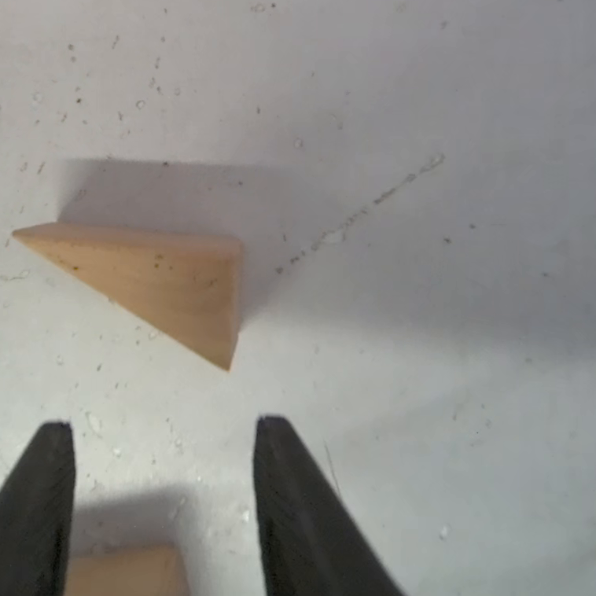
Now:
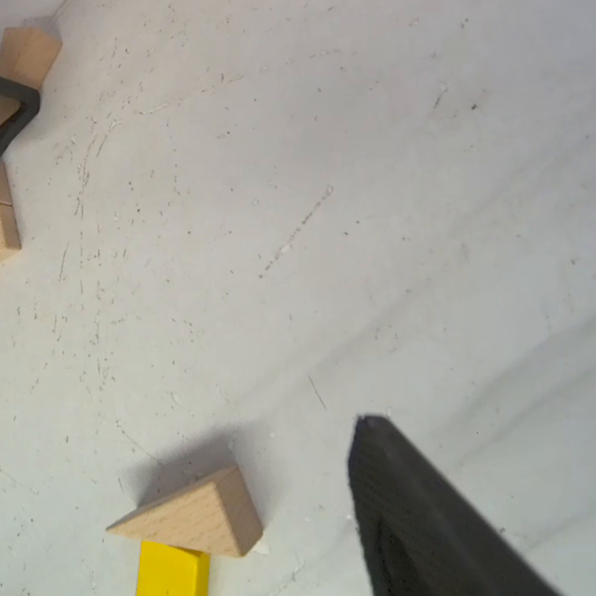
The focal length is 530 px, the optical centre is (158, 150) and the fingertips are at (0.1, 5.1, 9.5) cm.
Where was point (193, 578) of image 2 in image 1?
out of view
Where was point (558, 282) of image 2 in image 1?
out of view
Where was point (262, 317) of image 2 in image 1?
[268, 335]
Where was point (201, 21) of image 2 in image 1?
out of view
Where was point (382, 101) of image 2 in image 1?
[576, 26]
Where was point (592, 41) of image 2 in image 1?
out of view
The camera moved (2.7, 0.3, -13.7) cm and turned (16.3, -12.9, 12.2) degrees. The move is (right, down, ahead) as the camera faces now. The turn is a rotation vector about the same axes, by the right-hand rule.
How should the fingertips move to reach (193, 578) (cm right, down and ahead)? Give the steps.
Same point in image 1: out of view, so can't triangulate
Depth by eye ≈ 23.7 cm
Right of the camera ≈ 1.6 cm
Down from the camera ≈ 17.9 cm
Offset = (right, down, depth) - fingertips = (1.6, 17.9, 23.7) - (0.1, 5.1, 9.5) = (1.5, 12.8, 14.2) cm
Between the fingers? no
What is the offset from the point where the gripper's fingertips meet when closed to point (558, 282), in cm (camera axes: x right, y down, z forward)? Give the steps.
Same point in image 1: out of view, so can't triangulate
Depth by eye ≈ 21.0 cm
Right of the camera ≈ 15.9 cm
Down from the camera ≈ 4.9 cm
Offset = (right, down, depth) - fingertips = (15.9, 4.9, 21.0) - (0.1, 5.1, 9.5) = (15.8, -0.2, 11.5) cm
Between the fingers? no
